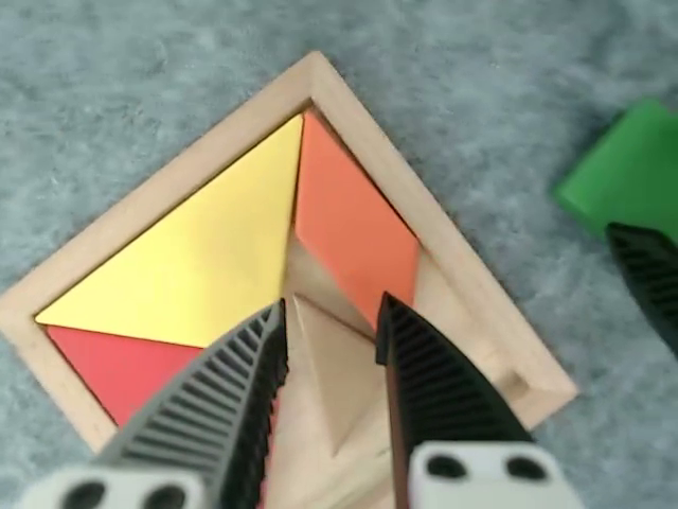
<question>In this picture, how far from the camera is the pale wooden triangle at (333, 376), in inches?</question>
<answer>It's roughly 5.2 in from the lens.</answer>
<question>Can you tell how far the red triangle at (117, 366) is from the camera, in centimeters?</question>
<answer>It's roughly 13.0 cm from the lens.</answer>
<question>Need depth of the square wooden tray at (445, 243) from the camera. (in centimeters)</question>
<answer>Depth: 13.0 cm.</answer>
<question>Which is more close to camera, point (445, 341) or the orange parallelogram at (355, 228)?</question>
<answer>Point (445, 341) is closest.</answer>
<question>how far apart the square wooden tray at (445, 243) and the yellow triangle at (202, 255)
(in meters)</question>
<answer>About 0.065 m apart.</answer>
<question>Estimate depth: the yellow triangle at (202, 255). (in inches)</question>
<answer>It's roughly 5.0 in from the lens.</answer>
